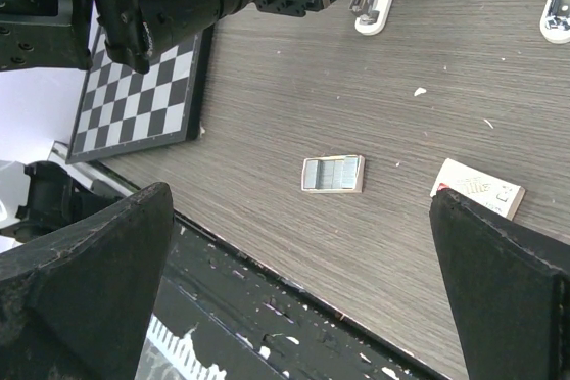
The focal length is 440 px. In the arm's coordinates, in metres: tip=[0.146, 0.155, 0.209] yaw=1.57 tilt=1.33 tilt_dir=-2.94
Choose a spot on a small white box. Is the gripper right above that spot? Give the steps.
Small white box: pixel (493, 193)
Where the gripper would land: (487, 258)
Error right in the picture ≈ 0.015 m
Error up in the picture ≈ 0.039 m
Picture right, in the arm's axes = (cos(yaw), sin(yaw)) = (cos(1.57), sin(1.57)) = (0.001, 1.000)
Picture up, in the arm's axes = (-sin(yaw), cos(yaw)) = (-1.000, 0.001)
Move = error right × picture right + error up × picture up = 0.015 × (0.001, 1.000) + 0.039 × (-1.000, 0.001) = (-0.039, 0.015) m
Target = tip + move = (0.146, 0.155) + (-0.039, 0.015) = (0.107, 0.170) m
Distance to move = √((-0.039)² + 0.015²) = 0.042 m
Lined up (within 0.02 m)? 0.042 ≥ 0.02, so no
